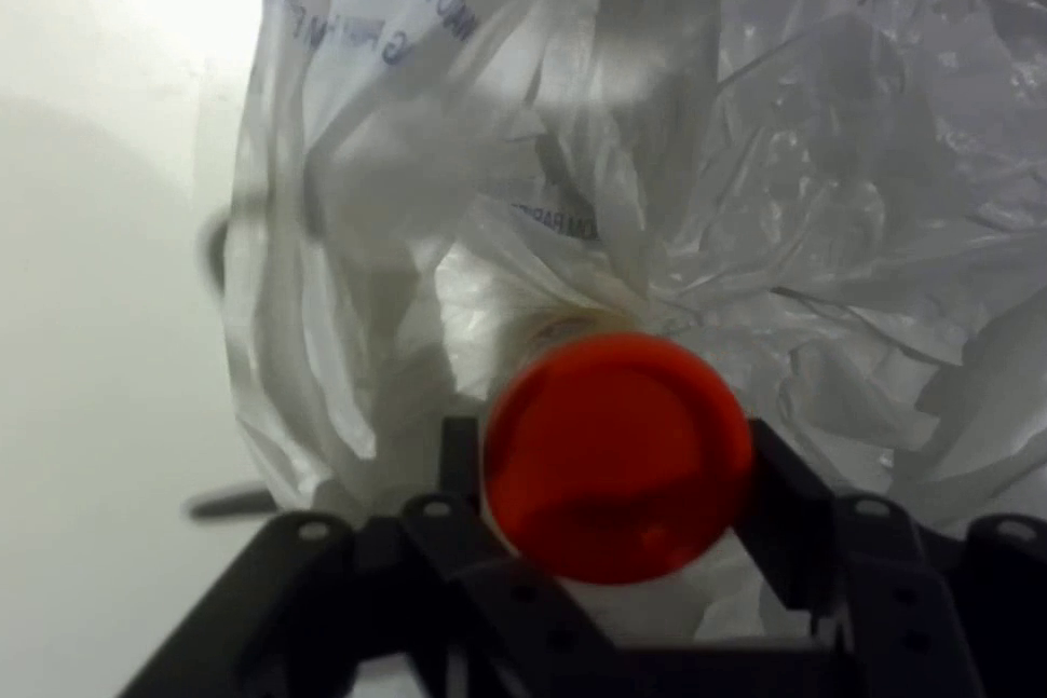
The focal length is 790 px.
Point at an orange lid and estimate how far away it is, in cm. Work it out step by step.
Position in the image: (617, 430)
Edges: (617, 333), (617, 583)
Apparent span = 583 - 333 = 250 px
Physical span: about 5.0 cm
Depth = focal length * physical span / apparent span = 790 * 5.0 / 250 = 15.8 cm
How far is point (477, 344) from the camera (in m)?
0.207
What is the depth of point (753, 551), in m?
0.155
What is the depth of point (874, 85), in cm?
19.2
